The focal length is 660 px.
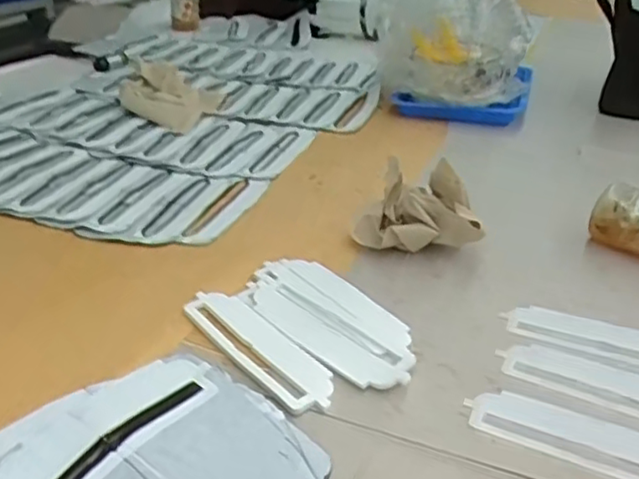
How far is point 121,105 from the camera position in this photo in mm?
1056

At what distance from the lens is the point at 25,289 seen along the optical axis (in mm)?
649

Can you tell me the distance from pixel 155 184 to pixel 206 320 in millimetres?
293

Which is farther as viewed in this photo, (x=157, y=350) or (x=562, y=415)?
(x=157, y=350)

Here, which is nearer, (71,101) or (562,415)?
(562,415)

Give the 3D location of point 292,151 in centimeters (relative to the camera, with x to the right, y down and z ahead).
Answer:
(-3.8, -12.6, 94.4)

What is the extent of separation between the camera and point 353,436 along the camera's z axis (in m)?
0.49

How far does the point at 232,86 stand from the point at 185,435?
80.3 cm

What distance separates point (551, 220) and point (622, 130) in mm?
190

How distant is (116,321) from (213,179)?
0.30 meters

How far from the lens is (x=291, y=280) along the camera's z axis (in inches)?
25.55

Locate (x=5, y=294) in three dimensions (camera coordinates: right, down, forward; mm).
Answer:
(-304, 53, 640)

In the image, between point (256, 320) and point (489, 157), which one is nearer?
point (256, 320)

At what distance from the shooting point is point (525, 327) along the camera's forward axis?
0.59m

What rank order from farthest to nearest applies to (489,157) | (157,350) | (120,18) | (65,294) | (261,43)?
(120,18), (261,43), (489,157), (65,294), (157,350)

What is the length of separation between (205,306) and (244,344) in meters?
0.07

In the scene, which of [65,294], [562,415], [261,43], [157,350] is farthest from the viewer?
[261,43]

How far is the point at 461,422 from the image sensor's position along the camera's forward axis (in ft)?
1.62

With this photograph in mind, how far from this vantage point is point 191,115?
3.309 ft

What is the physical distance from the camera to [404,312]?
0.62m

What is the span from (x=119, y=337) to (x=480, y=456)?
1.084 ft

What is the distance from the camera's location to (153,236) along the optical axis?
738mm

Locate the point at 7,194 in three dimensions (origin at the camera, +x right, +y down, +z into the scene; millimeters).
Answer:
(-383, -55, 809)
